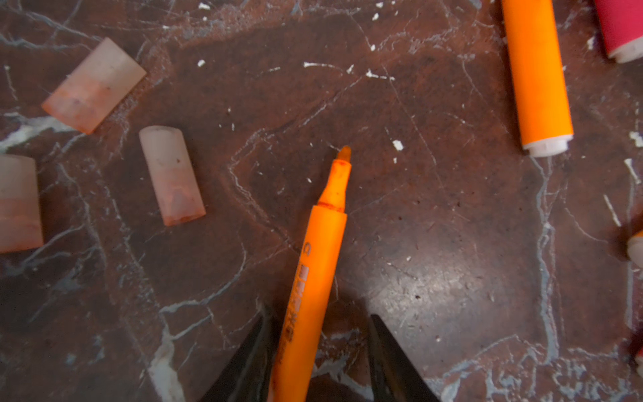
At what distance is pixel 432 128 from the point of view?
0.107m

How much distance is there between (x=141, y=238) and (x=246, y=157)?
5.7 centimetres

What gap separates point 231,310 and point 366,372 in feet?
0.211

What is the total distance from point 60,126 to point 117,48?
1.73 inches

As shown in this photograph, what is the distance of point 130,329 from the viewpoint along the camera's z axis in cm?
9.7

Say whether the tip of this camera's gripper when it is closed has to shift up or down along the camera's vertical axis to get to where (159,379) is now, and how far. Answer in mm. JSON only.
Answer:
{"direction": "down", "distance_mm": 21}

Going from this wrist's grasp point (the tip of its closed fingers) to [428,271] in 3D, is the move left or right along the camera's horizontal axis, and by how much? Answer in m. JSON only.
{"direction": "right", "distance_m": 0.050}

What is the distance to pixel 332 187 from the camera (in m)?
0.092

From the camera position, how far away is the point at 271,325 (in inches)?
3.65

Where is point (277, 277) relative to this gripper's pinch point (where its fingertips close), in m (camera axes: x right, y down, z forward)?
(-0.018, -0.019, 0.006)

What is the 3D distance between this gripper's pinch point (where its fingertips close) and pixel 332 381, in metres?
0.024

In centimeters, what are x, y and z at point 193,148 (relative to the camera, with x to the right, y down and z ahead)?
(-5.8, -2.2, 10.2)

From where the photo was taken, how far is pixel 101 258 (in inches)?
3.87

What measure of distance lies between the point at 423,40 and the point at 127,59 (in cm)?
13.3

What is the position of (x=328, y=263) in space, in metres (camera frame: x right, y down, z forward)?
(0.003, 0.023, 0.088)

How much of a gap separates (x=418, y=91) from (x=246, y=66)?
0.081 metres

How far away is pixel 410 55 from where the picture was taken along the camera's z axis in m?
0.108

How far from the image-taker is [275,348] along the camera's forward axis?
9.6cm

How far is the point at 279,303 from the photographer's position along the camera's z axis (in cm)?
10.0

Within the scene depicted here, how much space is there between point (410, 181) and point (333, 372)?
0.283ft

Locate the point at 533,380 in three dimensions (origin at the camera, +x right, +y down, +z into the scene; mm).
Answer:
(96, 76, 101)

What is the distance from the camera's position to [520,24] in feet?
0.333
